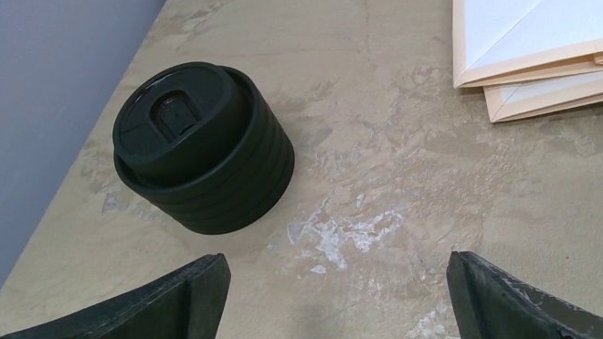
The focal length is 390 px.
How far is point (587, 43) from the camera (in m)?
0.210
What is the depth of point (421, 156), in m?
0.233
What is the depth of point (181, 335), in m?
0.109
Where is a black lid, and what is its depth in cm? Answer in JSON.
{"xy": [185, 114], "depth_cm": 20.8}
